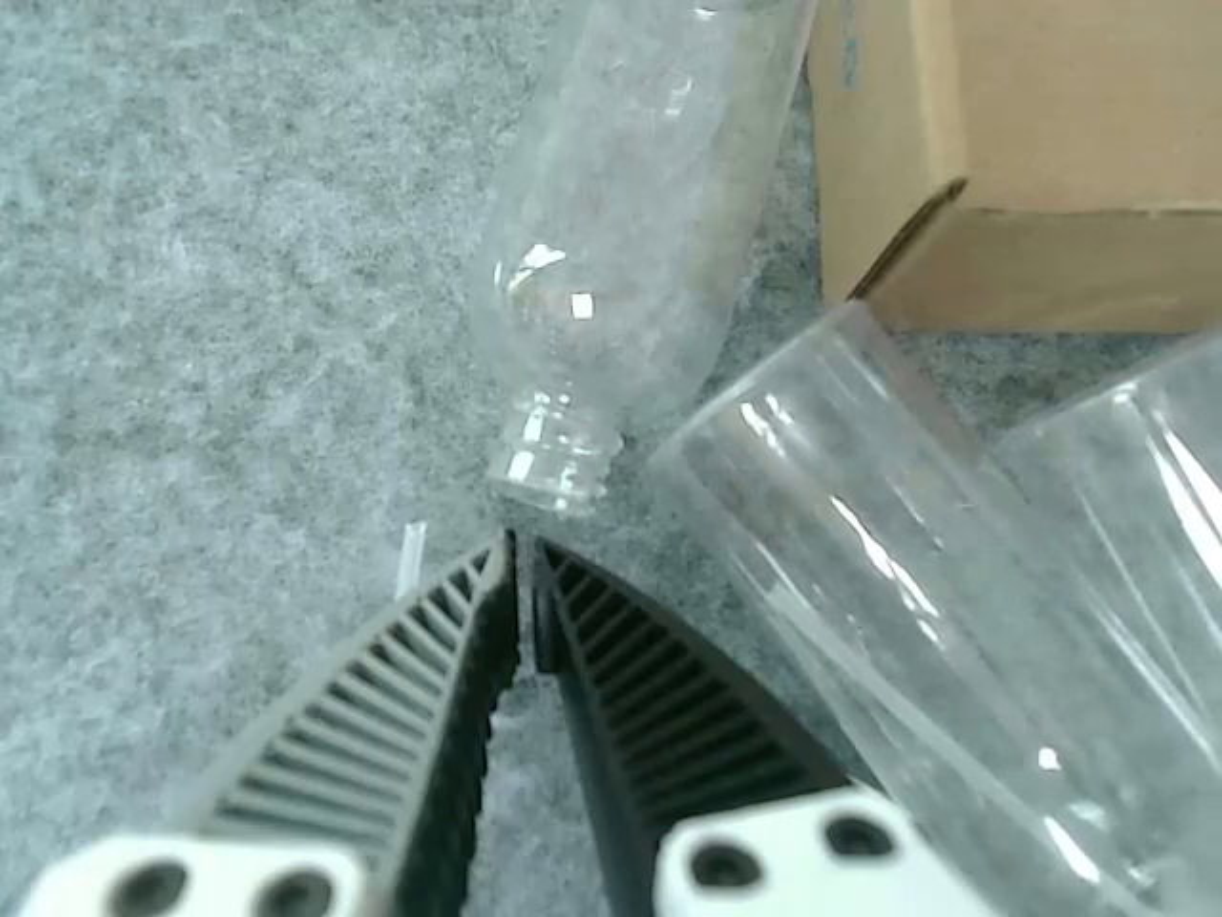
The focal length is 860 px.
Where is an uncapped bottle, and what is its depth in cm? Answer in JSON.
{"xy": [611, 249], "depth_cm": 16.4}
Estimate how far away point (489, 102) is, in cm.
18.0
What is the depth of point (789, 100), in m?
0.181
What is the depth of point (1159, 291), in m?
0.149
